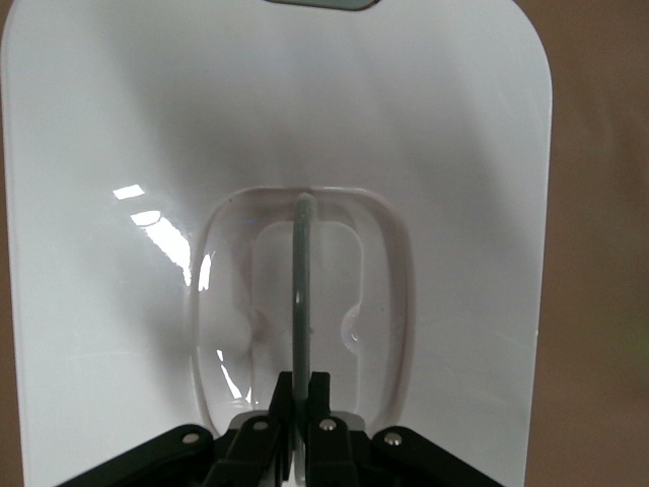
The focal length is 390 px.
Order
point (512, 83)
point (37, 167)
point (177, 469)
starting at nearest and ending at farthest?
point (177, 469) < point (37, 167) < point (512, 83)

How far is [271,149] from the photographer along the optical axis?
0.605 ft

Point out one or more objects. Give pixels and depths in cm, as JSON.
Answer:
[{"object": "handle", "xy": [301, 285], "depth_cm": 16.8}, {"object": "lid", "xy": [133, 122], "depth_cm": 17.6}]

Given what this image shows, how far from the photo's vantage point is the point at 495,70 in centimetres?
19.2

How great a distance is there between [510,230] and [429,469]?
0.462 feet

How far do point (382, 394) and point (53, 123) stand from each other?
0.198 meters

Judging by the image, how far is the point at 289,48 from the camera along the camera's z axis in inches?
7.04

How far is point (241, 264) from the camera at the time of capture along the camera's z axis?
18.5 cm

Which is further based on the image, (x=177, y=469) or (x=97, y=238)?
(x=97, y=238)

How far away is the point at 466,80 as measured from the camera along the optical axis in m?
0.191

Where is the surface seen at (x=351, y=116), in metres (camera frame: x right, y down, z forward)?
(0.011, -0.063, 0.187)

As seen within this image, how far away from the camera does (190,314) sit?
184 mm

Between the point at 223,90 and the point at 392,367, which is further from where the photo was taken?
the point at 392,367

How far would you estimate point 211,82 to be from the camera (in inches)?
6.96

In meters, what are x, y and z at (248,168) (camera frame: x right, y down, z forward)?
(-0.037, -0.037, 0.185)

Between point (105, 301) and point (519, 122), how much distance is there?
216 millimetres

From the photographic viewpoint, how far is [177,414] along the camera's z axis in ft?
0.600

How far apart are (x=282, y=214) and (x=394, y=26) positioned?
0.336 feet
